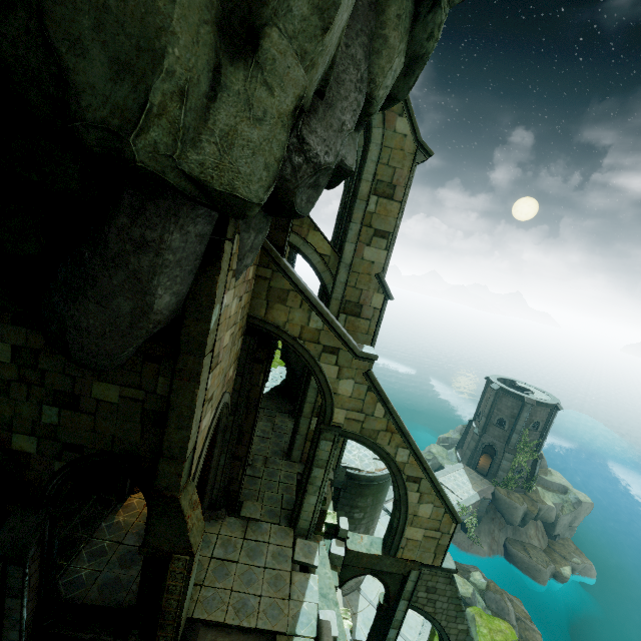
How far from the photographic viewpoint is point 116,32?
3605mm

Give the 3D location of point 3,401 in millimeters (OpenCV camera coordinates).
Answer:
(-6692, 1702, 6766)

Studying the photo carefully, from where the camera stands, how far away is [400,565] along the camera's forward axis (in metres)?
12.7

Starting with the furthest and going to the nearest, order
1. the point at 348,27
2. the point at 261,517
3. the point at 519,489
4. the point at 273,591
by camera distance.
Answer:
the point at 519,489
the point at 261,517
the point at 273,591
the point at 348,27

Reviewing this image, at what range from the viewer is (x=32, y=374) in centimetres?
666

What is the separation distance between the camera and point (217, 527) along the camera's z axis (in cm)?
1163

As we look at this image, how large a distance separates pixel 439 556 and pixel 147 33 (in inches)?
665

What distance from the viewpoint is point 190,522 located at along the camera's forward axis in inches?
294

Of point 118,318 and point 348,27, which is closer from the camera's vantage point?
point 118,318

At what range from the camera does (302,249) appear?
14.3 metres

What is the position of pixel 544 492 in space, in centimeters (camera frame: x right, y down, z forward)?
(2442, 1874, 3497)

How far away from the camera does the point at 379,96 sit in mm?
7078

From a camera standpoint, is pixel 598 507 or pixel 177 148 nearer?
pixel 177 148

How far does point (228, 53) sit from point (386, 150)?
421 inches

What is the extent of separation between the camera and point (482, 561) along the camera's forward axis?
1182 inches

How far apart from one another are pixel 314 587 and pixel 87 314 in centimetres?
1078

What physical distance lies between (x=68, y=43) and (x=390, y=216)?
12.1 metres

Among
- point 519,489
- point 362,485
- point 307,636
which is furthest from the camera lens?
point 519,489

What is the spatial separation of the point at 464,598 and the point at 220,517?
2129cm

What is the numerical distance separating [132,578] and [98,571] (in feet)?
3.36

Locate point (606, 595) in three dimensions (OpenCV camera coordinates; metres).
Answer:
(35.99, 34.61, 40.34)

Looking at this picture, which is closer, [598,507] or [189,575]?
[189,575]

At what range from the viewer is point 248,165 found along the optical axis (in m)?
4.83
